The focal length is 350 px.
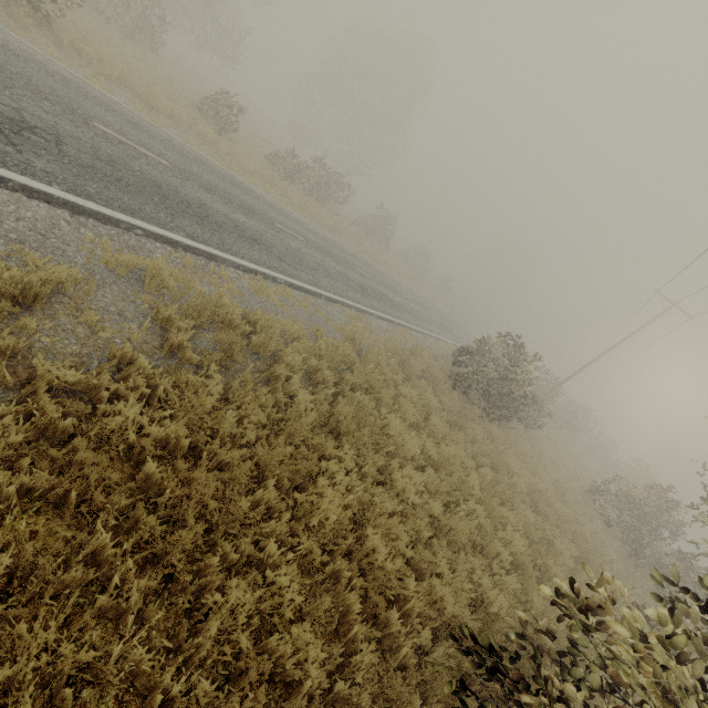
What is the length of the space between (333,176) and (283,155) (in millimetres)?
5525

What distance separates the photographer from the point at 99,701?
8.00ft

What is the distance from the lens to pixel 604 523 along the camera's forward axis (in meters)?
16.9

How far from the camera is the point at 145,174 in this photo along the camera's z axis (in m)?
8.03

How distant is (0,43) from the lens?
759 centimetres

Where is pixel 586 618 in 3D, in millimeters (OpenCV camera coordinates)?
(2051, 2333, 3117)

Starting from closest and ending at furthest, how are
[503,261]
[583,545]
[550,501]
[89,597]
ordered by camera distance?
1. [89,597]
2. [583,545]
3. [550,501]
4. [503,261]

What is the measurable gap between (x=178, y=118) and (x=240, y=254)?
9580 millimetres

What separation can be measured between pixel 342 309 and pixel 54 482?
9.70 meters

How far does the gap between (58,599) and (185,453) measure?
1.76m

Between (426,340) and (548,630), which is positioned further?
(426,340)

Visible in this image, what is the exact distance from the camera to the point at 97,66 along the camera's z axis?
11680mm

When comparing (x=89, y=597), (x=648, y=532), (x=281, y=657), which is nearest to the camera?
(x=89, y=597)

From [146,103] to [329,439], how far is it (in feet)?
49.5

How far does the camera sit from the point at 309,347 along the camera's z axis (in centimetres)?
807

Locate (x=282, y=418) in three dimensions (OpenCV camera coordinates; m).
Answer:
(-1.18, 1.07, 5.86)

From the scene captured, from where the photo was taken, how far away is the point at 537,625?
20.2 feet

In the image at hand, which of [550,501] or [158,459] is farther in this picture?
[550,501]

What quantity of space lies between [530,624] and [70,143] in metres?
10.7

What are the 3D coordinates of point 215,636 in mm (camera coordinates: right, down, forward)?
(-1194, 2431, 3045)

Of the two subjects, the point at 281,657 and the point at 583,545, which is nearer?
the point at 281,657
